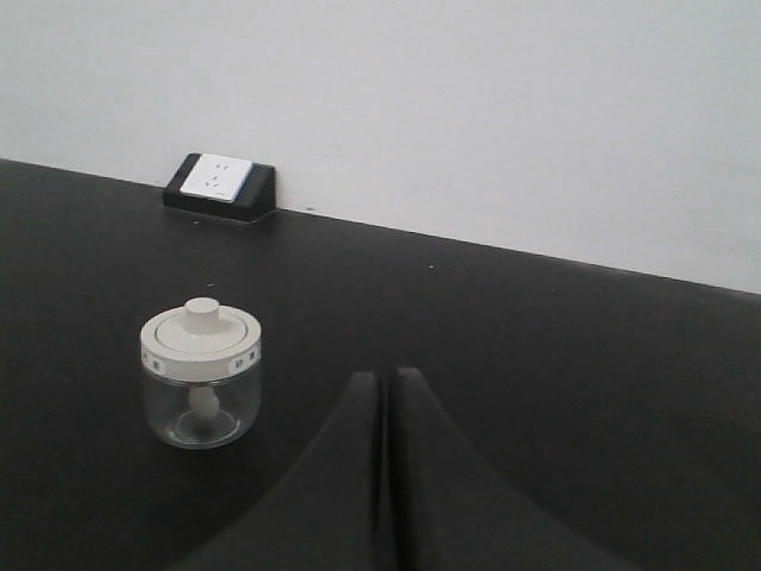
**Am I right that the lid at pixel (199, 342) is wider than 0.03m?**
yes

**Tell me the distance from the camera to the lid at pixel (199, 342). Reply in plain English.**
The camera sees the lid at pixel (199, 342) at a depth of 0.403m.

